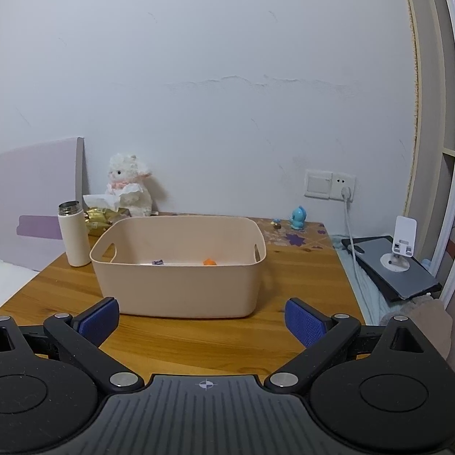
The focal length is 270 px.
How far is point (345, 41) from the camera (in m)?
0.600
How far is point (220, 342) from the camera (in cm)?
41.0
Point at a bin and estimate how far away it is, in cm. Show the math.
Position in the image: (186, 284)
Edge pixels: (93, 267), (261, 267)
Size in the image = 261 − 93 = 168 px
Actual size ≈ 26.2 cm
Distance from the camera = focal length × actual size ÷ size in the image = 270 × 26.2 ÷ 168 = 42.1 cm
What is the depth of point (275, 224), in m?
0.823
